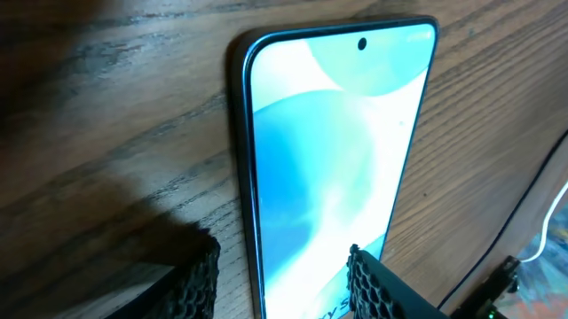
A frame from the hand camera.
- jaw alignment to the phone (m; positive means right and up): (0.01, 0.06)
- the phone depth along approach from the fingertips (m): 0.01
